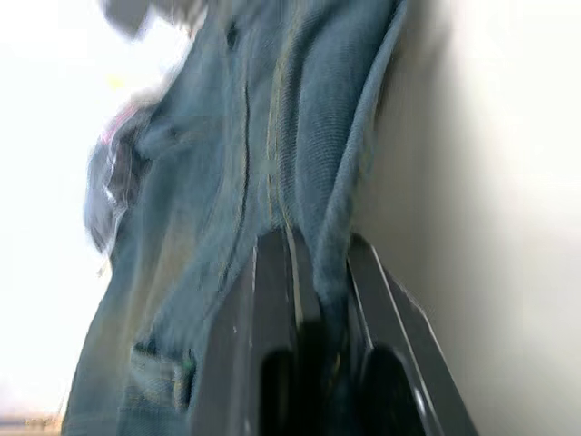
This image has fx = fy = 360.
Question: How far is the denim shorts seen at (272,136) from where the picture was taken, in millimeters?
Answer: 112 millimeters

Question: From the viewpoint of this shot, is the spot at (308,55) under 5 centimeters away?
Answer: Nope

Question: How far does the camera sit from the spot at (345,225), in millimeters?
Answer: 72 millimeters

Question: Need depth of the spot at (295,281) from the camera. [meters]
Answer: 0.067 meters

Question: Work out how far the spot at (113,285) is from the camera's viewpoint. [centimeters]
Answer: 29.3 centimeters

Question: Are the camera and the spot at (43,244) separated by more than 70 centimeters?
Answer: Nope

